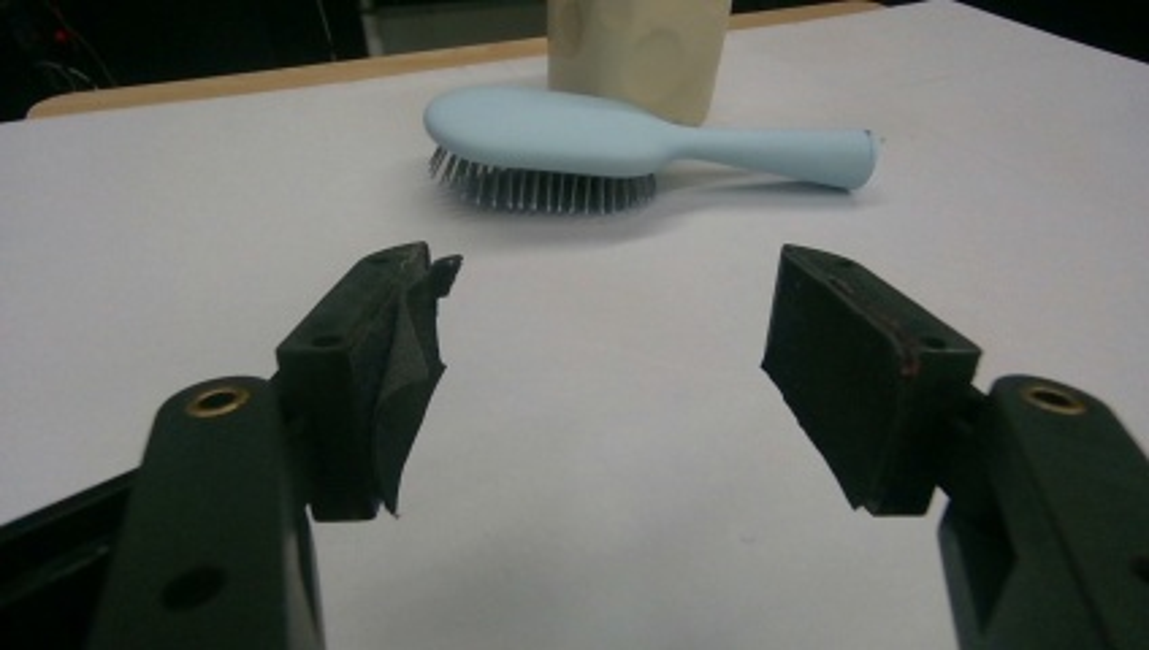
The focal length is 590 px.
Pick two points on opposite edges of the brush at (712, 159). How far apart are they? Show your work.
Physical span ≈ 21.4 cm
Edges: (438, 144), (871, 168)
Apparent span = √((871 - 438)² + (168 - 144)²) = 434 px
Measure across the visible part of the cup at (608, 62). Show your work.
Physical span ≈ 9.5 cm
Edges: (548, 62), (719, 62)
Apparent span = 719 - 548 = 171 px
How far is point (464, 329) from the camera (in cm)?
22.8
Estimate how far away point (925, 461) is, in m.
0.081
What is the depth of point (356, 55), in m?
1.524
